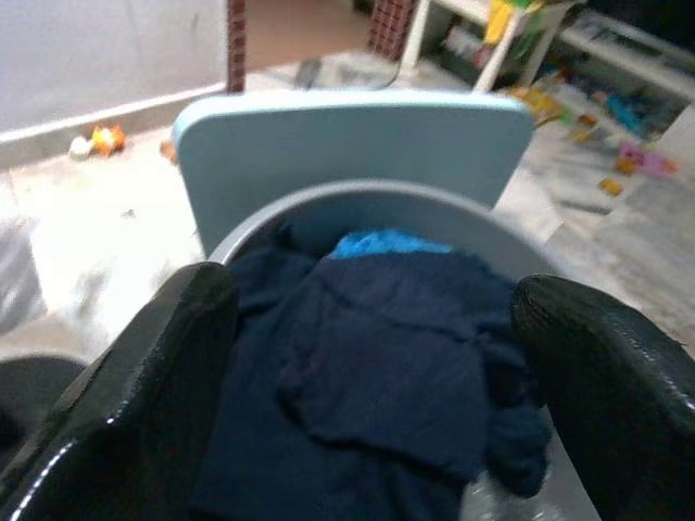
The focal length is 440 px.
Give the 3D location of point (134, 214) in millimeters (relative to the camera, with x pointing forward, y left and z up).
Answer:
(1109, 549, 114)

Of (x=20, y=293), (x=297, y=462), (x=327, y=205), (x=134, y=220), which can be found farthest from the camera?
(x=134, y=220)

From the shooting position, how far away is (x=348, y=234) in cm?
41.1

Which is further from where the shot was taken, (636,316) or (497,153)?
(497,153)

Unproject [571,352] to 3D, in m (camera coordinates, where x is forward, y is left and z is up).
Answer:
(0.079, -0.039, -0.017)

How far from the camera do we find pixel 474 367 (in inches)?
10.66

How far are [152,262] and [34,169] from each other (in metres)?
0.447

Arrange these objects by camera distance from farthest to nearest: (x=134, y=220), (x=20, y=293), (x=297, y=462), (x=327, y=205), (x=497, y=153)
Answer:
(x=134, y=220)
(x=20, y=293)
(x=497, y=153)
(x=327, y=205)
(x=297, y=462)

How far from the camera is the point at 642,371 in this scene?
0.063 meters

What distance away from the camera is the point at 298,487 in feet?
0.652

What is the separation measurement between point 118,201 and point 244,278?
39.85 inches

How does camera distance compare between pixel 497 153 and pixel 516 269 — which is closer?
pixel 516 269

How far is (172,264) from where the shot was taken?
1.034 metres

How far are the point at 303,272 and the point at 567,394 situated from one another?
0.231 meters

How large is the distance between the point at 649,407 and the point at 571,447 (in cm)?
2.6

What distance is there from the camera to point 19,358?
2.664 feet

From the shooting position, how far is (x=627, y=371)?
65 mm

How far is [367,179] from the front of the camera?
444 mm

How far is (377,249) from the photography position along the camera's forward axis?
390 mm

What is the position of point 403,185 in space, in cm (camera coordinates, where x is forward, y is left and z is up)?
(41.5, -4.8, 7.0)

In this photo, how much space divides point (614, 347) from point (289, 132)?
344mm

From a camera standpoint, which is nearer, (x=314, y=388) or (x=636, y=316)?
(x=636, y=316)

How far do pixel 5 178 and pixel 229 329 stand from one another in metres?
1.332
